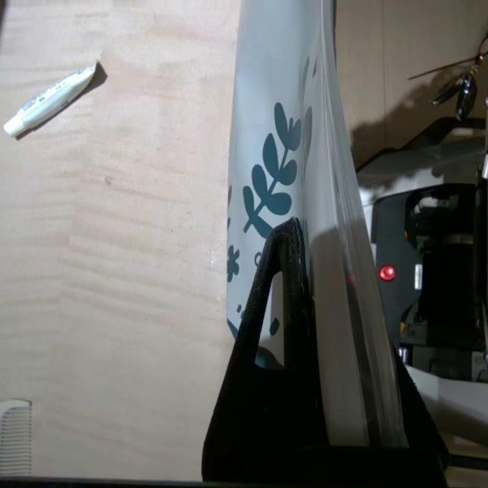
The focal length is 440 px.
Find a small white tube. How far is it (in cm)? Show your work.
Location: (53, 99)
Edge pixels: (6, 131), (95, 69)
Span in the image = √((95 − 6)² + (131 − 69)²) = 108 px
Real span ≈ 6.9 cm
Depth = focal length × real span / span in the image = 440 × 6.9 / 108 = 28.1 cm
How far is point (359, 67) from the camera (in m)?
1.07
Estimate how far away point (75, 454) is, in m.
0.24
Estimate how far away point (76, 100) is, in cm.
28.4
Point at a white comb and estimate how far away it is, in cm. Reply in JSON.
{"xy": [8, 436], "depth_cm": 24.9}
